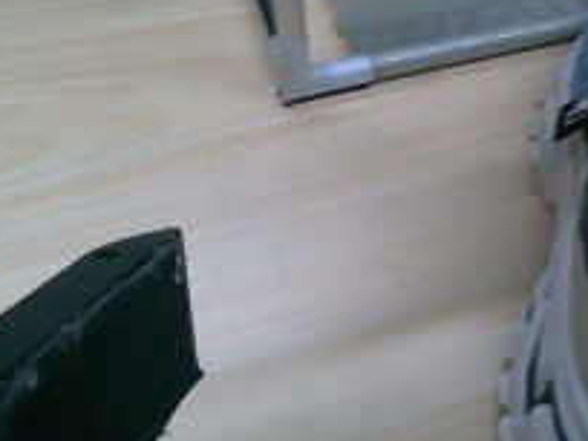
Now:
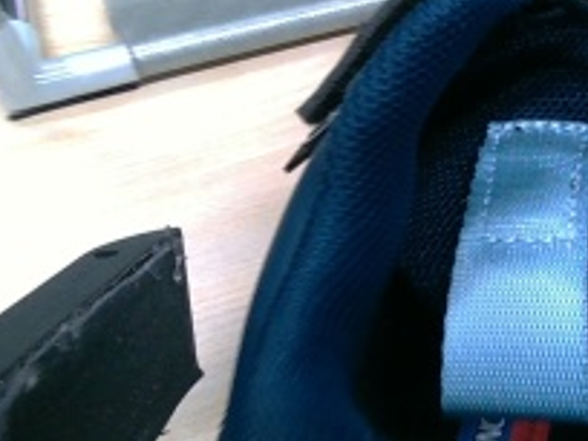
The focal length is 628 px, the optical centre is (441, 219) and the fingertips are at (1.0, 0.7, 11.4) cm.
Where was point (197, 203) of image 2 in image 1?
[426, 171]
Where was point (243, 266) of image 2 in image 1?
[465, 216]
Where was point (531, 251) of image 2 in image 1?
out of view
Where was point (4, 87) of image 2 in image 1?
[287, 82]
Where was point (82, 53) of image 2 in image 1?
[340, 59]
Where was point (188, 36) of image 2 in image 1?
[410, 49]
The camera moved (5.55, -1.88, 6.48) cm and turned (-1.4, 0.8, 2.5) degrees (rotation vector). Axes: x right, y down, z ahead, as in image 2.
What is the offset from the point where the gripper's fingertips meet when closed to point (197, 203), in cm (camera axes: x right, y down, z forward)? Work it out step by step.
In image 1: (426, 171)
Lens distortion: small
Without the rotation = (426, 171) rotated by (1.4, -0.8, -2.5) degrees = (415, 156)
Disparity in x = 415 − 197 = 218 px
Pixels from centre = 415 − 441 = -26 px
Depth = (focal length × move right − pixels from centre × move ahead) / disparity = (628 × 5.55 − (-26) × 6.48) / 218 = (3485.4 − (-168.48)) / 218 = 3653.88 / 218 = 16.8 cm
Right of the camera = (x − centre x) × depth / focal length = (197 − 441) × 16.8 / 628 = -6.5 cm
Down from the camera = (y − centre y) × depth / focal length = (203 − 219) × 16.8 / 628 = -0.4 cm
Offset = (right, down, depth) − fingertips = (-6.5, -0.4, 16.8) − (1.0, 0.7, 11.4) = (-7.5, -1.1, 5.4) cm
Between the fingers? no
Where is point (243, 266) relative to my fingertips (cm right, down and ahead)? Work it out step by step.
In image 1: (465, 216)
Lens distortion: small
Without the rotation = (465, 216) rotated by (1.4, -0.8, -2.5) degrees = (456, 200)
Disparity in x = 456 − 243 = 213 px
Pixels from centre = 456 − 441 = 15 px
Depth = (focal length × move right − pixels from centre × move ahead) / disparity = (628 × 5.55 − 15 × 6.48) / 213 = (3485.4 − 97.2) / 213 = 3388.2 / 213 = 15.9 cm
Right of the camera = (x − centre x) × depth / focal length = (243 − 441) × 15.9 / 628 = -5.0 cm
Down from the camera = (y − centre y) × depth / focal length = (266 − 219) × 15.9 / 628 = 1.2 cm
Offset = (right, down, depth) − fingertips = (-5.0, 1.2, 15.9) − (1.0, 0.7, 11.4) = (-6.0, 0.5, 4.5) cm
Between the fingers? no
